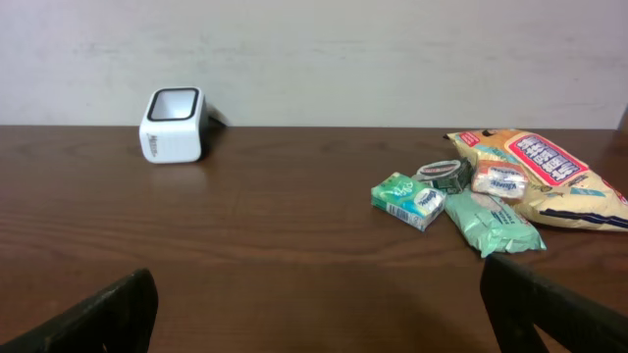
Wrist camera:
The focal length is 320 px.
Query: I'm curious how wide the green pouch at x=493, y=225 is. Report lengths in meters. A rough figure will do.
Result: 0.09 m
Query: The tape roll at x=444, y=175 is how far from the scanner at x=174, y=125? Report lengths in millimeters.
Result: 374 mm
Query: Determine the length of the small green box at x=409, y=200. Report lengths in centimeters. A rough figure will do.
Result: 8 cm
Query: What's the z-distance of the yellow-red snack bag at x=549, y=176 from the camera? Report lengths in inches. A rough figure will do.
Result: 15 in
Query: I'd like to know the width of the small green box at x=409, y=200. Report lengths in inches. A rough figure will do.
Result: 2 in
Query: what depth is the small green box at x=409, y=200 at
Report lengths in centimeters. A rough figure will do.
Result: 37 cm
